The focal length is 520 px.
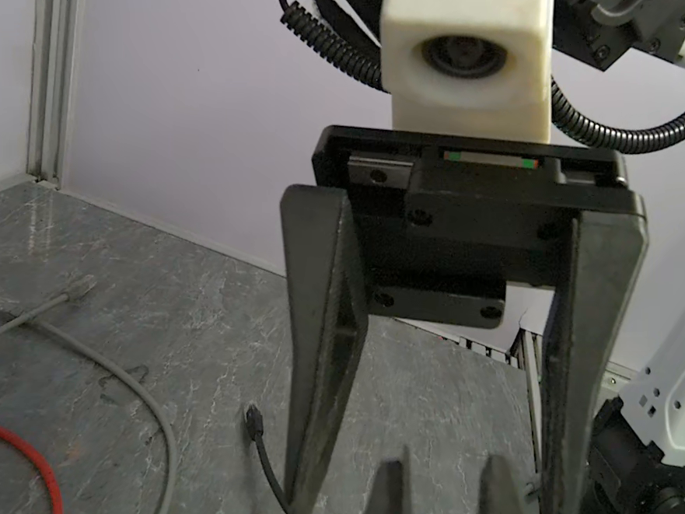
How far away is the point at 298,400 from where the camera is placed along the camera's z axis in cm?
13.4

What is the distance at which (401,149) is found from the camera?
0.548 ft

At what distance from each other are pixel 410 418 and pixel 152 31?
22.17 inches

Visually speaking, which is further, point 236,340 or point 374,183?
point 236,340

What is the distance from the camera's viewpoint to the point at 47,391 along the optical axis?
0.511 m

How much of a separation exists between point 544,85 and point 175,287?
59.3 centimetres

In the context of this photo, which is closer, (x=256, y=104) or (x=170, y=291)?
(x=170, y=291)

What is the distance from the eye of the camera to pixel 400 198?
0.175 metres

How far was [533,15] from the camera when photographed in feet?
0.292

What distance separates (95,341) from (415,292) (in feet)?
1.502

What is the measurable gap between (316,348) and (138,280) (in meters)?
0.561

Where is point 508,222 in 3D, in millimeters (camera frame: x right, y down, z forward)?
(51, -10, 155)

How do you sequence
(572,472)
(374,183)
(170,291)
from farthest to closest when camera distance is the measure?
(170,291) → (374,183) → (572,472)

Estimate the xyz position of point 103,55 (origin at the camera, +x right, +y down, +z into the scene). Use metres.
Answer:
(-0.313, -0.257, 0.748)

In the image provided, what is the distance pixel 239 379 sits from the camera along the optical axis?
22.42 inches

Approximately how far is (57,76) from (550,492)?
2.656 feet

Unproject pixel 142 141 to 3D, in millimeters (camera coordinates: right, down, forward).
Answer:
(-273, -157, 787)

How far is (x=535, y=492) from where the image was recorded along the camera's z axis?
0.531 m

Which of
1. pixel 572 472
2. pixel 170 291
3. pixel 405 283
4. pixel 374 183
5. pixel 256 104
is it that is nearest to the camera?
pixel 572 472

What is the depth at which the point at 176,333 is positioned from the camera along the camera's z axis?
0.602 m

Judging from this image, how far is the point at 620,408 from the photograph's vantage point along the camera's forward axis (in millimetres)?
431

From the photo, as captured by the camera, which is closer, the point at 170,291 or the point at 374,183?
the point at 374,183

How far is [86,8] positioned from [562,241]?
760mm
